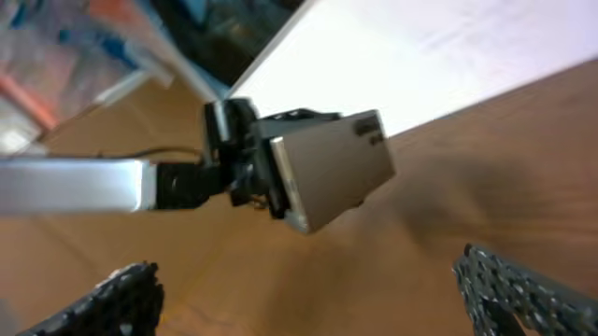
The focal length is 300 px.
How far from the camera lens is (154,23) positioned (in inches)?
39.76

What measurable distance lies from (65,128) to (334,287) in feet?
2.822

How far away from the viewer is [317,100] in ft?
2.623

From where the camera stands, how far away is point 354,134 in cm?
28.7

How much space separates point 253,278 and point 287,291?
5.98 inches

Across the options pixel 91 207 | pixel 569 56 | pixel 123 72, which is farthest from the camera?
pixel 123 72

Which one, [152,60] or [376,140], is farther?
[152,60]

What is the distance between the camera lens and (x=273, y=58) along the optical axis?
78.6 cm

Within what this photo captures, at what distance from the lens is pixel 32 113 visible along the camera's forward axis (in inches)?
31.99

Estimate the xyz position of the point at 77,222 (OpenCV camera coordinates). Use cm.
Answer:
(-60.6, 15.5, 83.4)

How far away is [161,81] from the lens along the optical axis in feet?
3.290

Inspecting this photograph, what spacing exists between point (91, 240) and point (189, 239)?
269mm

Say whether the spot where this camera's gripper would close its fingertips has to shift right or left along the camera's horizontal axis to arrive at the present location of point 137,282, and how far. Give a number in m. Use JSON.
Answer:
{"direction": "left", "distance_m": 0.043}

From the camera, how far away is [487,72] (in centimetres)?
52.9

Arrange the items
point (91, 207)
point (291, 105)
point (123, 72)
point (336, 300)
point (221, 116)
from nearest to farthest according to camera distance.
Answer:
point (91, 207)
point (221, 116)
point (336, 300)
point (291, 105)
point (123, 72)

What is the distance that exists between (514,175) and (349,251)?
0.243 m

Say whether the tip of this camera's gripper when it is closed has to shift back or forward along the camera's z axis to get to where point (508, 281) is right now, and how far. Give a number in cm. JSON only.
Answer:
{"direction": "back", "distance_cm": 2.4}

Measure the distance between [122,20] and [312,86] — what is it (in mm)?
680

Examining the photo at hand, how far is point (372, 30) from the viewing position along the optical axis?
592 mm

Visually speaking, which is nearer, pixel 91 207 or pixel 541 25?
pixel 91 207

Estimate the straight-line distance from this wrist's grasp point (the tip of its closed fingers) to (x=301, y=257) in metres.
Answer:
0.493

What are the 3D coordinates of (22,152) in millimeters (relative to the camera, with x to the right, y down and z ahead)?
(-717, -37, 788)

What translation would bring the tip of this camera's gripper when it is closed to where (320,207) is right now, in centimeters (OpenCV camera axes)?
(1.9, -0.3, 14.4)

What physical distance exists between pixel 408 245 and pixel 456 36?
1.224 ft

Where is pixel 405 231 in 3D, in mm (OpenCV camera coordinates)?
(150, 89, 414)

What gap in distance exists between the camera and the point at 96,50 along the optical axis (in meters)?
0.910

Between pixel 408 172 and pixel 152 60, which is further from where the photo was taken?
pixel 152 60
